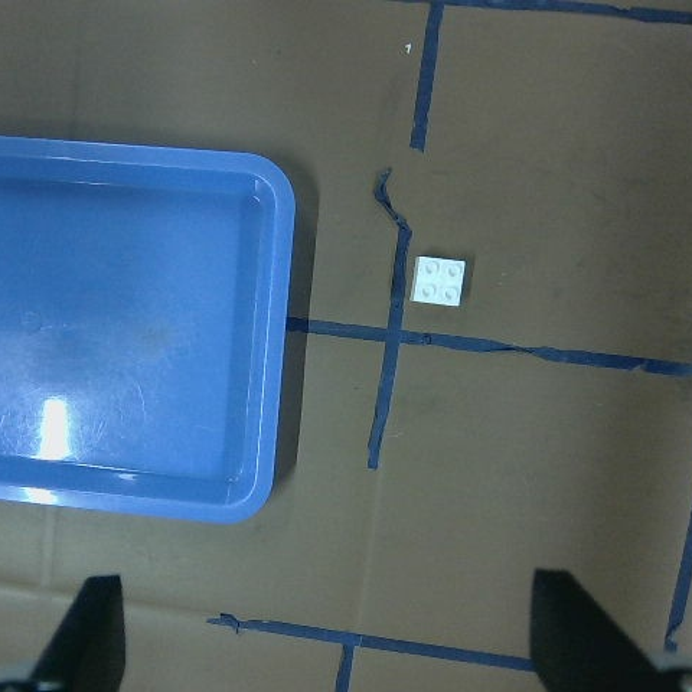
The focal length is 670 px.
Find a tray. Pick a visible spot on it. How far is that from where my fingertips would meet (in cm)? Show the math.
Where the fingertips would meet: at (324, 592), depth ≈ 16.0 cm
Tray: at (69, 316), depth ≈ 51.1 cm
Ahead = object depth - fingertip depth = 51.1 - 16.0 = 35.1 cm
Right of the fingertips ≈ -17.2 cm
Down from the fingertips ≈ -7.9 cm
Straight-line distance = √(ahead² + right² + down²) = √(35.1² + (-17.2)² + (-7.9)²) = 39.9 cm
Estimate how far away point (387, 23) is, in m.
0.47
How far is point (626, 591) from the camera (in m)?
0.50
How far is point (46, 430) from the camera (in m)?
0.52
